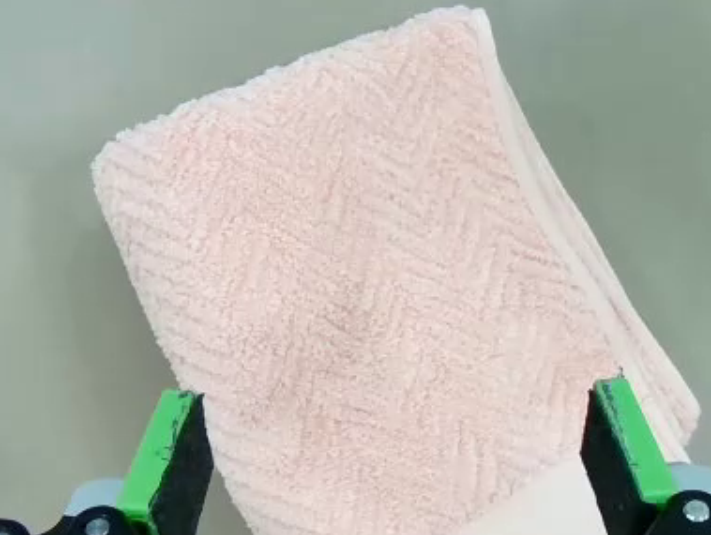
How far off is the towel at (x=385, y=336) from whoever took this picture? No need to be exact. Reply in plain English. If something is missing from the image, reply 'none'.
Looks like 11 inches.
